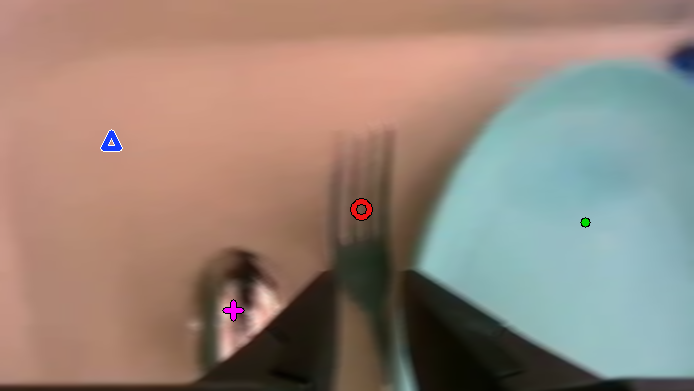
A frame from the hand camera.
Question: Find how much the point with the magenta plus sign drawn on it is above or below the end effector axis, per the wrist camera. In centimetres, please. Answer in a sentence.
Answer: On the wrist cam picture, the point with the magenta plus sign drawn on it is away from where the fingers aim, vertically, by 1.7 cm down.

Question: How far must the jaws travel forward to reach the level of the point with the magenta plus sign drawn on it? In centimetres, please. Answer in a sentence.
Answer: Measured along the approach axis, the fingertips are short of the point with the magenta plus sign drawn on it by 2.1 cm.

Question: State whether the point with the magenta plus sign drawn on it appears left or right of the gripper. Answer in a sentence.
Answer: In this image, the point with the magenta plus sign drawn on it sits on the gripper's left.

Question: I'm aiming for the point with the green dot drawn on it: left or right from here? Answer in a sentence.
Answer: The point with the green dot drawn on it is positioned to the gripper's right.

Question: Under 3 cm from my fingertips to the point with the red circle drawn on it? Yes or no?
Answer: no

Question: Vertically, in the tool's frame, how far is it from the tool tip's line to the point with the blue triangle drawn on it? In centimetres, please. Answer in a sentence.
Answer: In the wrist view, the vertical jog that puts the tool tip in line with the point with the blue triangle drawn on it is 3.2 cm up.

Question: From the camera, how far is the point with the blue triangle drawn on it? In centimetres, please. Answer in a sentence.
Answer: From the viewpoint of this photo, the point with the blue triangle drawn on it is 13.4 cm away.

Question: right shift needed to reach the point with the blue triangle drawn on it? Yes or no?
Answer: no

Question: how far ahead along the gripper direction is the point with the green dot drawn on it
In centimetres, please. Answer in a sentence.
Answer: Counting only the direction the gripper points, the point with the green dot drawn on it is ahead of the jaw tips by 9.8 cm.

